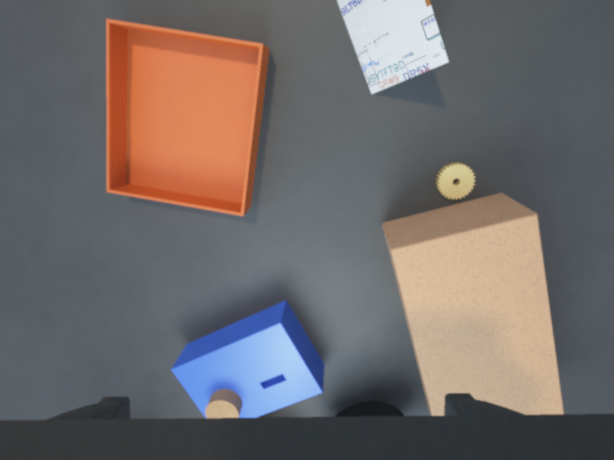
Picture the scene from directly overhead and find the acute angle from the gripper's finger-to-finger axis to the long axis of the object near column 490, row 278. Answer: 73 deg
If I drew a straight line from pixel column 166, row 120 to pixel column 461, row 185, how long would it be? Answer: 23.6 cm
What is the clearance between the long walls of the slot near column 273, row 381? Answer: 0.7 cm
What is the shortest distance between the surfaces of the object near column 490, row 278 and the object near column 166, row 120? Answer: 10.9 cm
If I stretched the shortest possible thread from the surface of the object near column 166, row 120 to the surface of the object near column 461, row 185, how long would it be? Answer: 14.2 cm
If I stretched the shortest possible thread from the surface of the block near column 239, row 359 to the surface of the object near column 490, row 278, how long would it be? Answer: 8.3 cm
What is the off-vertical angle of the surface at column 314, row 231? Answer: 90 deg
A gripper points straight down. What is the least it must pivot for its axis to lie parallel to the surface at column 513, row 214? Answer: 1 deg
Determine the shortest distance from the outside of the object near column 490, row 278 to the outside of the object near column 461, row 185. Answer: 0.5 cm
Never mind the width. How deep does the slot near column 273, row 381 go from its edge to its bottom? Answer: 0.9 cm
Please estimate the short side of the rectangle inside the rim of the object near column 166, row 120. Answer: 10.5 cm
